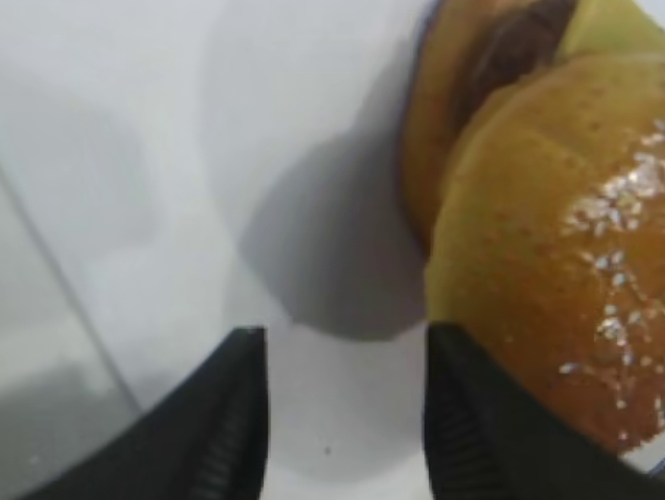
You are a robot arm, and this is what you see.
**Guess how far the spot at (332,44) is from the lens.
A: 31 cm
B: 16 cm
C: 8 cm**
B

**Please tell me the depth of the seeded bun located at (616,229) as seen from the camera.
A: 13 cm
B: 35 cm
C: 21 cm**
A

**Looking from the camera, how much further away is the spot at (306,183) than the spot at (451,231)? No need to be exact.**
3 cm

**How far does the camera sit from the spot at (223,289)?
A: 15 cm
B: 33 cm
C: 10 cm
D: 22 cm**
A

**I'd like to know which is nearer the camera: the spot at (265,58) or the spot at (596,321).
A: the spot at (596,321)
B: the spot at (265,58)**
A

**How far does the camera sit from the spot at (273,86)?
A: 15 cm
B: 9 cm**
A

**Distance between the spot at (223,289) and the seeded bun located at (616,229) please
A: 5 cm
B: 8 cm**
B

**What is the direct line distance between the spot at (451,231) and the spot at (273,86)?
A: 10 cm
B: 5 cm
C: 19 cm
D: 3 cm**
B

